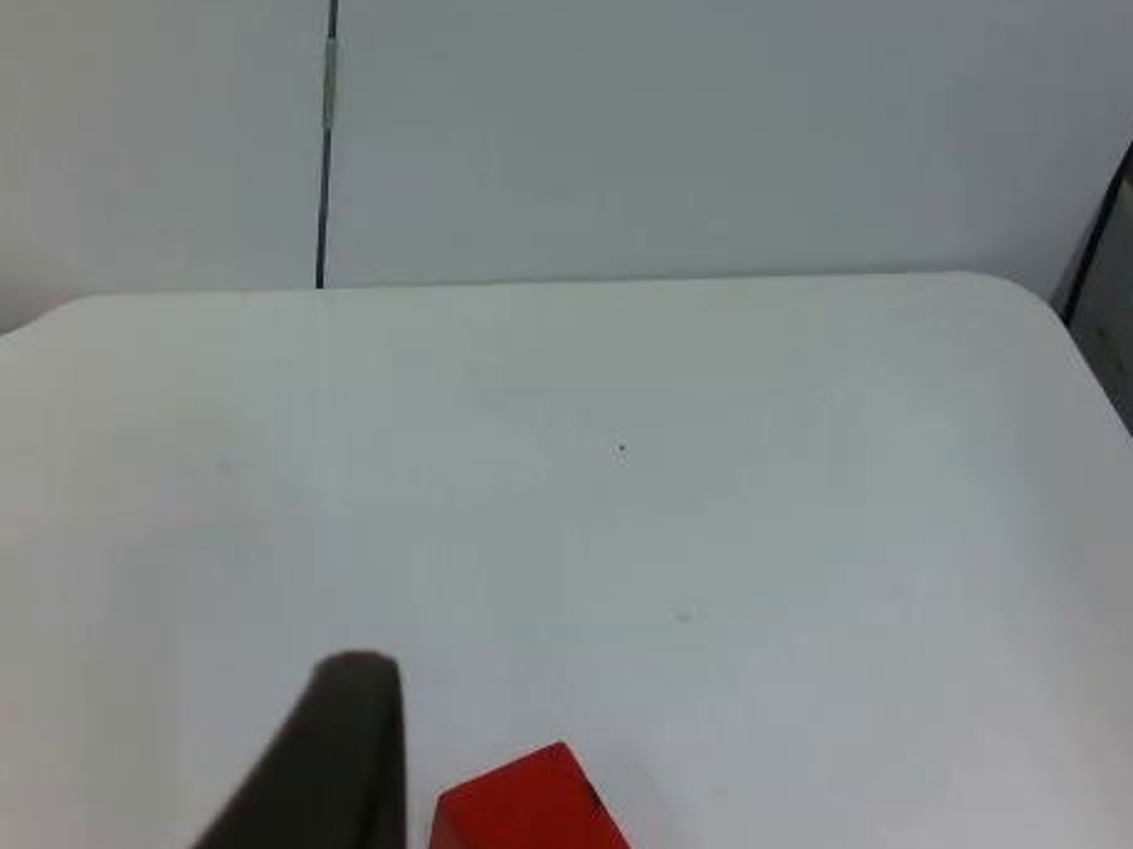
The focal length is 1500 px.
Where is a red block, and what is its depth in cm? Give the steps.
Position in the image: (534, 830)
Opposite edges: (433, 821), (615, 821)
Size in pixels = 615 − 433 = 182 px
Physical size ≈ 6.0 cm
Distance from the camera = focal length × physical size / size in pixels = 1500 × 6.0 / 182 = 49.5 cm
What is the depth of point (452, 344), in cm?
72.6
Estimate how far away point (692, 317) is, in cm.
76.2
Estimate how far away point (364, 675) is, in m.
0.111
